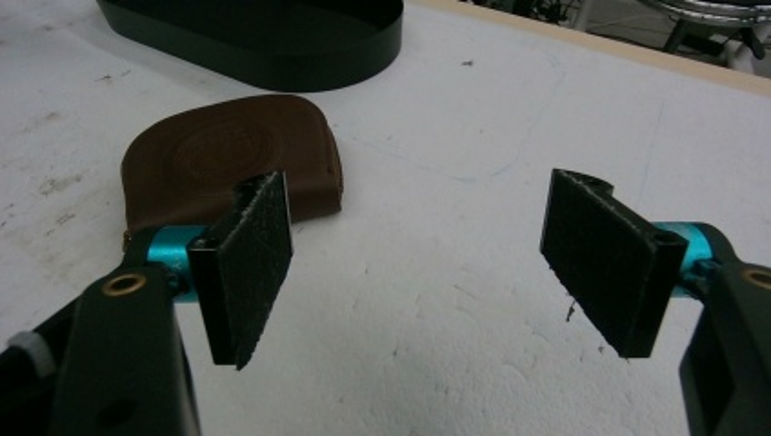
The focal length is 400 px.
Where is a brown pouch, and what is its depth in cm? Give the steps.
Location: (228, 140)
Edges: (121, 170), (337, 153)
Apparent size = sqrt((337 - 121)**2 + (170 - 153)**2) = 217 px
Physical size ~ 10.6 cm
Depth = focal length * physical size / apparent size = 400 * 10.6 / 217 = 19.5 cm
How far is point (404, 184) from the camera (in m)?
0.225
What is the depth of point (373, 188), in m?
0.224
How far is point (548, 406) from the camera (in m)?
0.149
